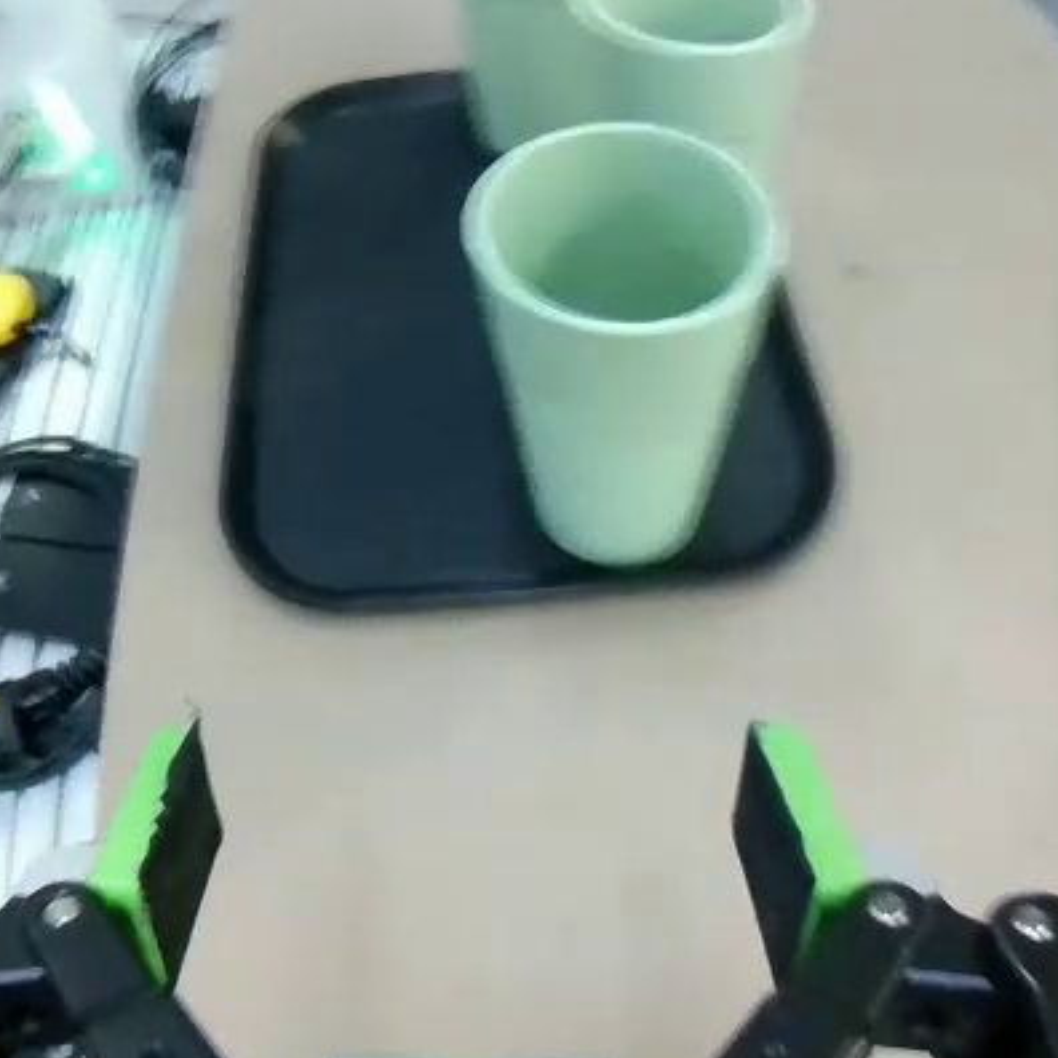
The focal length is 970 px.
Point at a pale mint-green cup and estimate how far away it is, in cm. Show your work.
Pixel: (623, 244)
Edges: (501, 374), (769, 303)
Span in the image = √((769 - 501)² + (374 - 303)²) = 277 px
Physical span ≈ 8.5 cm
Distance = focal length · physical span / span in the image = 970 · 8.5 / 277 = 29.8 cm
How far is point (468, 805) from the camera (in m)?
0.342
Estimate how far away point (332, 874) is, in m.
0.331
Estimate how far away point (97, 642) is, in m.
0.538
